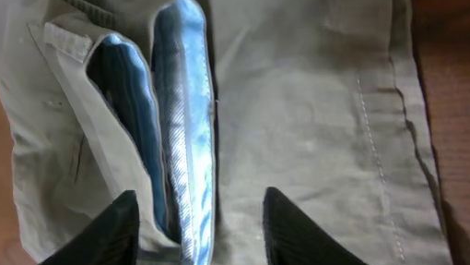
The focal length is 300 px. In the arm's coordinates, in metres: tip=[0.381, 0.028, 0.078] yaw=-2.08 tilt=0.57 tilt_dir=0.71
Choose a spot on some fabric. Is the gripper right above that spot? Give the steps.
Fabric: pixel (323, 133)
Spot straight below the gripper: (279, 133)
Offset right in the image ≈ 0.023 m
Offset up in the image ≈ 0.005 m
Image right, in the arm's axes = (cos(yaw), sin(yaw)) = (cos(-2.08), sin(-2.08)) = (-0.487, -0.873)
Image up, in the arm's axes = (-sin(yaw), cos(yaw)) = (0.873, -0.487)
Move = offset right * image right + offset up * image up = 0.023 * (-0.487, -0.873) + 0.005 * (0.873, -0.487) = (-0.007, -0.023) m
Goal = tip + move = (0.381, 0.028) + (-0.007, -0.023) = (0.374, 0.005) m
Distance to move = sqrt((-0.007)^2 + (-0.023)^2) = 0.024 m
Lined up (within 0.02 m)? 0.024 >= 0.02, so no
